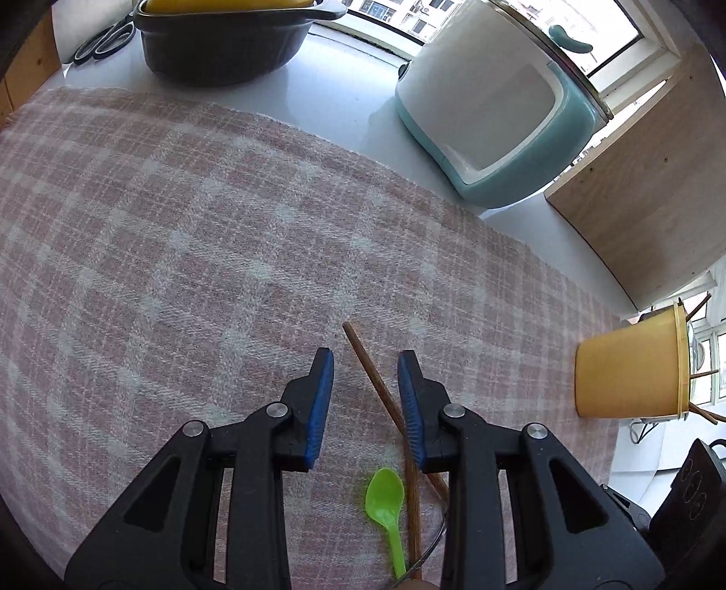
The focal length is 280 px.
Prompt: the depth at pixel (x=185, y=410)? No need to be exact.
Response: Roughly 10cm

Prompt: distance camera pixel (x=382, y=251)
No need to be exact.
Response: Roughly 17cm

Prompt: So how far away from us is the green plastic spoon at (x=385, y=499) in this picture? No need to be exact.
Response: Roughly 12cm

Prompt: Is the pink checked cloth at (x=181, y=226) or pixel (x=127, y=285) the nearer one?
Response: Pixel (x=127, y=285)

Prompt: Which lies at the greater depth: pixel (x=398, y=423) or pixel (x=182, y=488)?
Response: Pixel (x=398, y=423)

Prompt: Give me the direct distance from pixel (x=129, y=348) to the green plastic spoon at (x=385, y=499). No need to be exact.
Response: Roughly 15cm

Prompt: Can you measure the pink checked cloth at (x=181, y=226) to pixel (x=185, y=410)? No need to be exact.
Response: Roughly 9cm

